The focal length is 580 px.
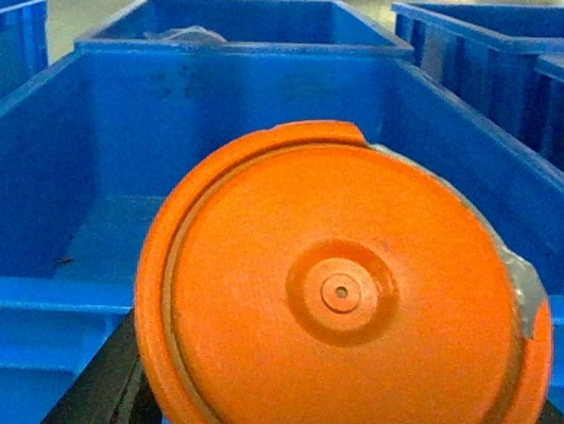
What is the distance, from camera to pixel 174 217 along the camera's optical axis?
6.7cm

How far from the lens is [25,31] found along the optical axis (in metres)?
0.862

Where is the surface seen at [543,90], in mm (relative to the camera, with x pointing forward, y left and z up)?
(604, -259, 123)

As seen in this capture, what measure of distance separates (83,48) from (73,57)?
0.033 m

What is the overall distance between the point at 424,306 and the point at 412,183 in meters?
0.014

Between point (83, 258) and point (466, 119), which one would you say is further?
point (83, 258)

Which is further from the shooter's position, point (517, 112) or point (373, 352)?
point (517, 112)

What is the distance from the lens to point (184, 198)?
0.067m

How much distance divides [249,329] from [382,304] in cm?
1.5

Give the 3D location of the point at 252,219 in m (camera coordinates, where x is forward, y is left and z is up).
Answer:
(0.066, 0.003, -0.001)

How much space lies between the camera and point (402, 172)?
0.069 meters

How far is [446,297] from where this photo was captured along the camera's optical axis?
67 mm

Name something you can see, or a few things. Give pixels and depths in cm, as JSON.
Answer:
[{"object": "round orange cap", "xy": [343, 317], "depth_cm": 6.6}]

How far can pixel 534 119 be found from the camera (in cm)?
62.1

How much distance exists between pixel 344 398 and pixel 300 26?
994 mm

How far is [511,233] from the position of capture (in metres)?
0.325

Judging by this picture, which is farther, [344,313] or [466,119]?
[466,119]

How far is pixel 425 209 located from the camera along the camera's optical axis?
0.068 meters
